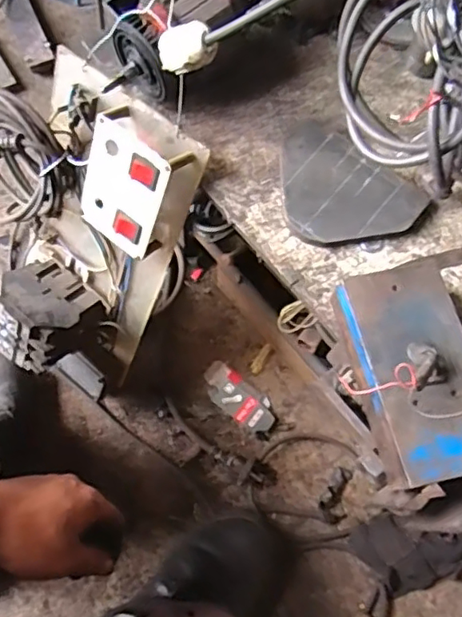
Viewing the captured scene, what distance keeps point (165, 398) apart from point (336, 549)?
28.2 centimetres

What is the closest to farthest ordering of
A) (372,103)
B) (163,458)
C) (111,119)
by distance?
(111,119) < (372,103) < (163,458)

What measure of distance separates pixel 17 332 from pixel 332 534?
446mm

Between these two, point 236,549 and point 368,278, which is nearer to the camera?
point 368,278

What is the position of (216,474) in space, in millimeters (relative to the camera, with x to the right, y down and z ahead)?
(-19, 209, 761)

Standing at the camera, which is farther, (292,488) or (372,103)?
(292,488)

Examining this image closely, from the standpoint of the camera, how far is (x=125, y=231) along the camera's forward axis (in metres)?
0.577

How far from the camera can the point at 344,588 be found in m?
0.730

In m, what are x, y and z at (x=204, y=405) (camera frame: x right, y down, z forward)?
(-0.035, 0.126, 0.784)

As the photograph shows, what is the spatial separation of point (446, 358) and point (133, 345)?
388 millimetres

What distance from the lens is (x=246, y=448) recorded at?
0.775 metres

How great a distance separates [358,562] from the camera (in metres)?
0.739

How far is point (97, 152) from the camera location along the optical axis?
54.7 centimetres

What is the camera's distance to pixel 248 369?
80.7 centimetres

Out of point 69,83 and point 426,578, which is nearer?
point 69,83

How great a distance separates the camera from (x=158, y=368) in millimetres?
800

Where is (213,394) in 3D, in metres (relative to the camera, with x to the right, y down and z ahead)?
(-0.023, 0.112, 0.785)

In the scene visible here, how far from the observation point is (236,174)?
556 millimetres

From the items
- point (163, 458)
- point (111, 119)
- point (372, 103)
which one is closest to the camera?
point (111, 119)

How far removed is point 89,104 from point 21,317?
0.775ft

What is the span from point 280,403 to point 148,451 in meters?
0.182

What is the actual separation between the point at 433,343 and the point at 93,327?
0.383 meters

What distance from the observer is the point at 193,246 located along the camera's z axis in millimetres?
829
